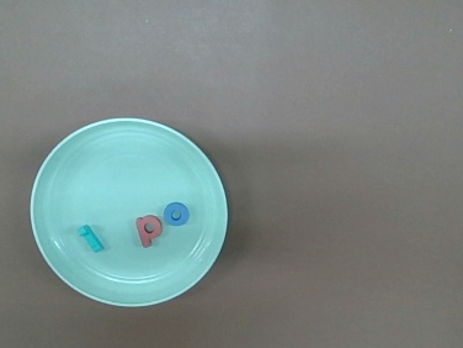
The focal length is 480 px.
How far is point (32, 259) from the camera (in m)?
0.518
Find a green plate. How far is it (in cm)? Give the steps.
Position in the image: (115, 172)
Edges: (31, 212), (227, 212)
Size in the image = 227 − 31 = 196 px
Real size ≈ 19.9 cm
Distance from the camera = focal length × real size ÷ size in the image = 480 × 19.9 ÷ 196 = 48.7 cm
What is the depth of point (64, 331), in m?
0.539
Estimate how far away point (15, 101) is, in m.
0.478
